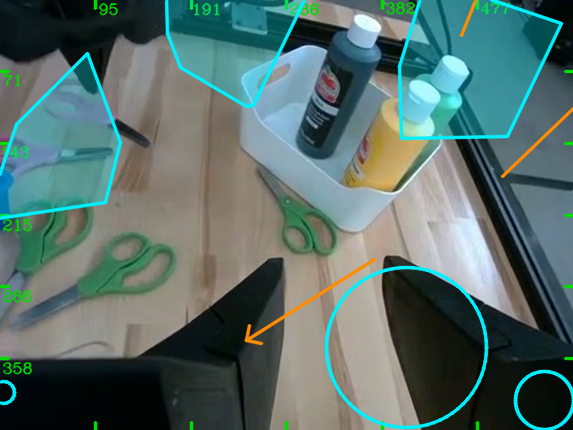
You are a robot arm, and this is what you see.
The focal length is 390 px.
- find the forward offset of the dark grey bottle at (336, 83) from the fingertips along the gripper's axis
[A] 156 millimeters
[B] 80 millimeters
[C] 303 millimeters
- [C]
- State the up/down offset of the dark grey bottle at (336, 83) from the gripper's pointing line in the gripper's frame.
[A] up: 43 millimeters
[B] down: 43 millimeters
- [A]
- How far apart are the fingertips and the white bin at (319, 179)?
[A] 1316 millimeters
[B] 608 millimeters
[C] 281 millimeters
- [C]
